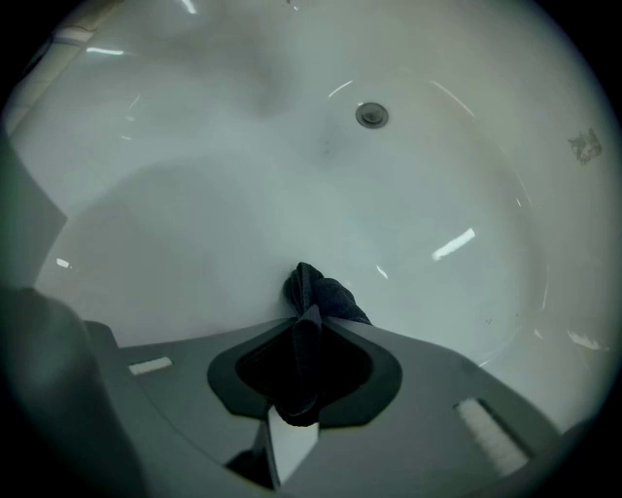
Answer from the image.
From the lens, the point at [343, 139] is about 26 centimetres away.
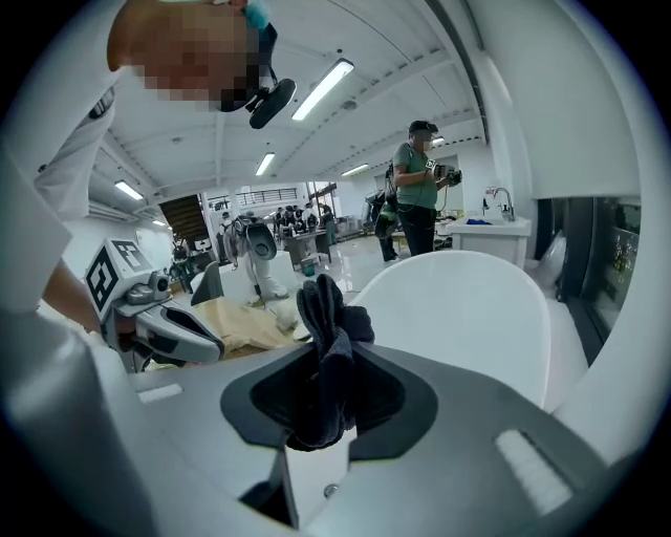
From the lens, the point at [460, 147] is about 300 centimetres away.
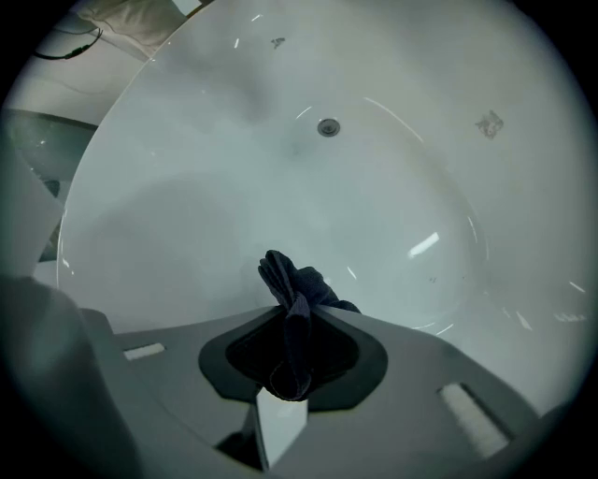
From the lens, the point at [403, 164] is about 31 centimetres away.
